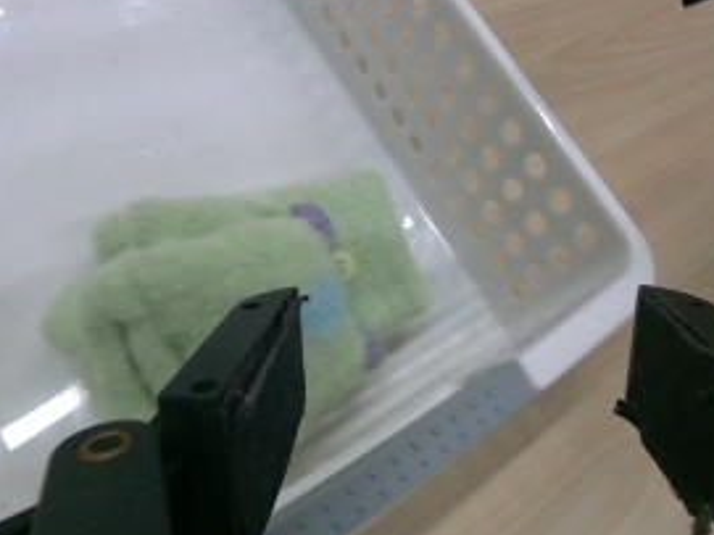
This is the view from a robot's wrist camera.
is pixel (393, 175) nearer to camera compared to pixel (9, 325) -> No
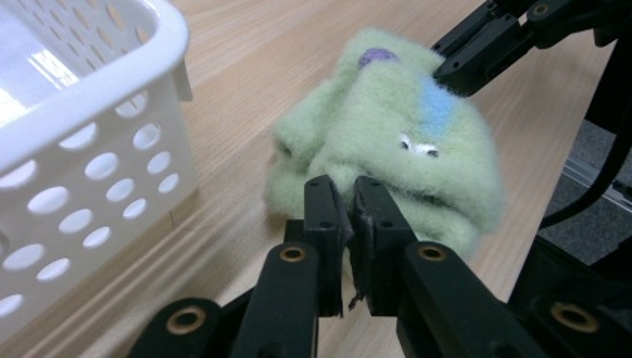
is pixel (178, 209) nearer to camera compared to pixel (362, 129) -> No
